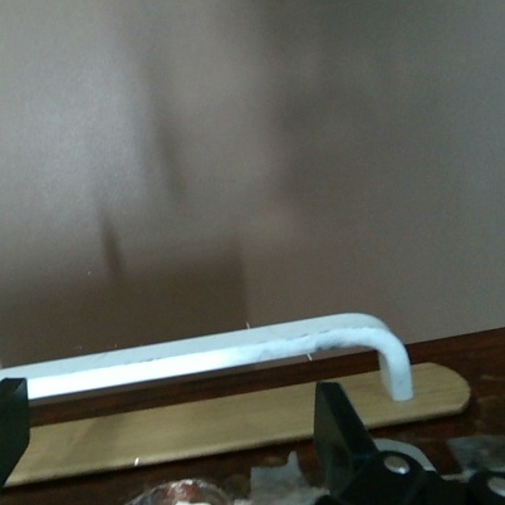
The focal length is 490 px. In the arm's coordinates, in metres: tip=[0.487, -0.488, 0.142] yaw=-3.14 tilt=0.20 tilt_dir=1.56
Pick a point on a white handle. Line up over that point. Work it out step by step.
White handle: pixel (187, 361)
Where the gripper would land: (175, 366)
Gap right in the picture ~ 0.005 m
Gap up in the picture ~ 0.002 m
Picture right, in the arm's axes = (cos(yaw), sin(yaw)) = (cos(-3.14), sin(-3.14)) = (-1.000, -0.002)
Picture up, in the arm's axes = (-sin(yaw), cos(yaw)) = (0.002, -1.000)
Move = gap right * picture right + gap up * picture up = 0.005 * (-1.000, -0.002) + 0.002 * (0.002, -1.000) = (-0.005, -0.002) m
New position = tip + move = (0.487, -0.488) + (-0.005, -0.002) = (0.482, -0.490) m
Distance to move = sqrt((-0.005)**2 + (-0.002)**2) = 0.005 m
Lined up already (within 0.02 m)? 0.005 < 0.02, so yes
